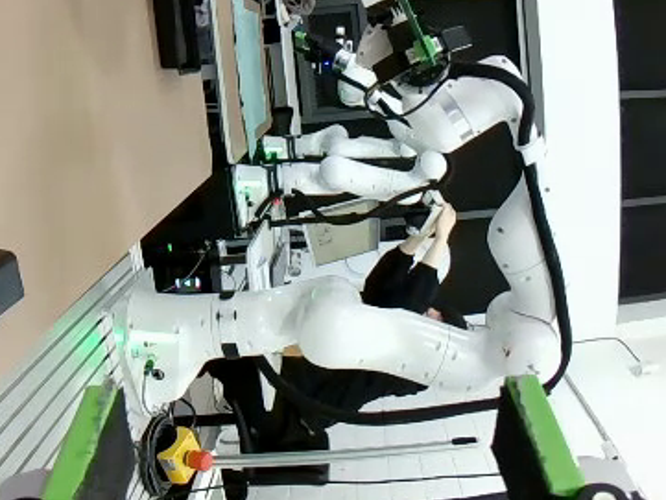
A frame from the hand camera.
Is the spot at pixel (615, 35) more in the foreground than the spot at pixel (631, 238)?
Answer: yes
What's the z-distance of the spot at pixel (275, 17) from the camera in cm? Tell me briefly.
Answer: Maybe 422 cm.
At what distance from the camera does the spot at pixel (43, 316) appear in cm? Tell me briefly.
Answer: 50 cm.
Which is farther from the spot the photo was taken from, the spot at pixel (198, 345) or the spot at pixel (539, 85)? Answer in a sentence.
Answer: The spot at pixel (539, 85), it's more distant.
The spot at pixel (275, 17) is how far from the spot at pixel (615, 35) in cm? Tell me briefly.
Answer: 256 cm
Range to the spot at pixel (377, 323) in cm? Answer in a sentence.
Answer: I'd estimate 100 cm.
